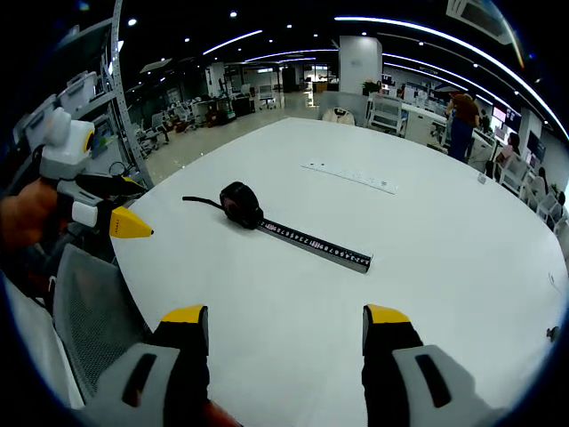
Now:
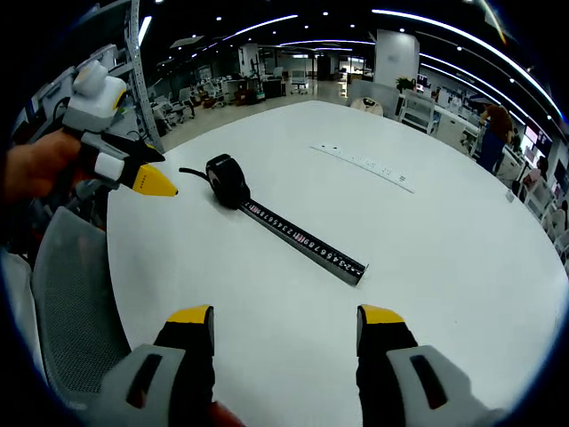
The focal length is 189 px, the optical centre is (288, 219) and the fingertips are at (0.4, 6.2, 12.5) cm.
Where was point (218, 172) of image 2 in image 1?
[235, 198]
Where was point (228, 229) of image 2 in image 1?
[245, 246]
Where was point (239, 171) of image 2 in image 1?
[253, 196]
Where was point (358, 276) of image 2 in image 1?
[367, 265]
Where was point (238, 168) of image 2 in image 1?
[252, 194]
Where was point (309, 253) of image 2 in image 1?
[326, 255]
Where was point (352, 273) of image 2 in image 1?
[362, 263]
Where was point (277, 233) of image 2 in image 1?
[295, 243]
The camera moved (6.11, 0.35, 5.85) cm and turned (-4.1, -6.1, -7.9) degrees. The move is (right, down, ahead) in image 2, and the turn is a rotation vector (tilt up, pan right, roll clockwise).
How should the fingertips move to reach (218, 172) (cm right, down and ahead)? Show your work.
Same point in image 1: (235, 198)
Lens distortion: too large to triangulate
Depth by eye ≈ 28.9 cm
Right of the camera ≈ -11.5 cm
Down from the camera ≈ -7.8 cm
Offset = (right, down, depth) − fingertips = (-11.5, -7.8, 28.9) − (0.4, 6.2, 12.5) = (-11.9, -14.0, 16.4) cm
Between the fingers? no
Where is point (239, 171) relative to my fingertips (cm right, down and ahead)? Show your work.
Same point in image 1: (253, 196)
Lens distortion: small
Without the rotation = (253, 196) rotated by (4.1, 6.1, 7.9) degrees = (278, 179)
Parallax in x = 278 − 239 = 39 px
Pixels from centre = 278 − 288 = -10 px
Depth = (focal length × move right − pixels from centre × move ahead) / parallax = (189 × 6.11 − (-10) × 5.85) / 39 = (1154.79 − (-58.5)) / 39 = 1213.29 / 39 = 31.1 cm
Right of the camera ≈ -8.4 cm
Down from the camera ≈ -8.3 cm
Offset = (right, down, depth) − fingertips = (-8.4, -8.3, 31.1) − (0.4, 6.2, 12.5) = (-8.8, -14.5, 18.6) cm
Between the fingers? no
